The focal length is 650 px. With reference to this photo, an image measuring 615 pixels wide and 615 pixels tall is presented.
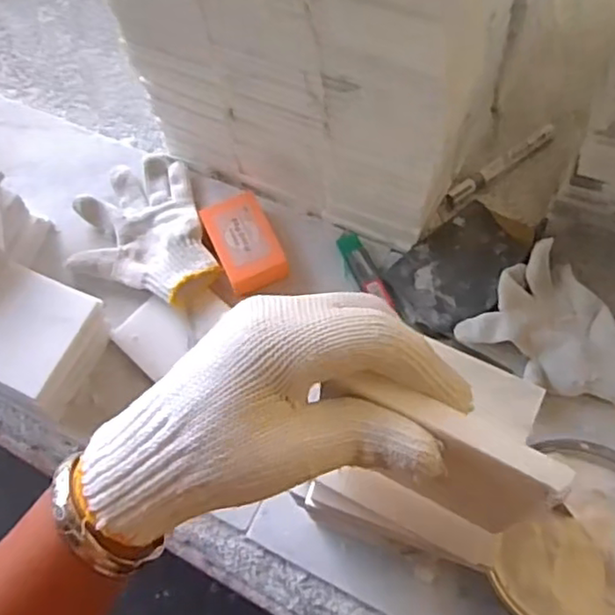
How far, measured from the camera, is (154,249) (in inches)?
26.50

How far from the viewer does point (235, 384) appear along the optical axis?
0.773 ft

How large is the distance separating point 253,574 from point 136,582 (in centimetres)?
89.1

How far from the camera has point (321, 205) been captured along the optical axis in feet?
2.212

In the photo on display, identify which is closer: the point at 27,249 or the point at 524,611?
the point at 524,611

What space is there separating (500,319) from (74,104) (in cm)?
56.1

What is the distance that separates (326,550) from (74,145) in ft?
1.751

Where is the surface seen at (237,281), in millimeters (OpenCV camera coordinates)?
(-68, -25, 638)

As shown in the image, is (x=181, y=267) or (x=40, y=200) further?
(x=40, y=200)

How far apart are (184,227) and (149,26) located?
0.190 m

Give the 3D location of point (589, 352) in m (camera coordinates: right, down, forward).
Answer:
(0.250, 0.040, 0.580)

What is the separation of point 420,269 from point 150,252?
0.901ft

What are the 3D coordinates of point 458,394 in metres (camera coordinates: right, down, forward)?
(0.058, 0.034, 0.253)

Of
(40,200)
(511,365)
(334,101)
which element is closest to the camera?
(334,101)

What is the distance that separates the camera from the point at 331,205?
2.189ft

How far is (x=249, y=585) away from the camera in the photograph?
0.561 m

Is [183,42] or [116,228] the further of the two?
[116,228]

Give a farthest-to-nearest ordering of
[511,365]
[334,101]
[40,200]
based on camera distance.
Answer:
[40,200] > [511,365] > [334,101]

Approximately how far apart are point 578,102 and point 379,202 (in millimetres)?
298

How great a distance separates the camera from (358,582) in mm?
542

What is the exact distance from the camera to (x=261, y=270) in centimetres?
64.2

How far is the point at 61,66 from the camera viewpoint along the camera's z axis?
2.699 feet

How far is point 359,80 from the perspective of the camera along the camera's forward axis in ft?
1.631
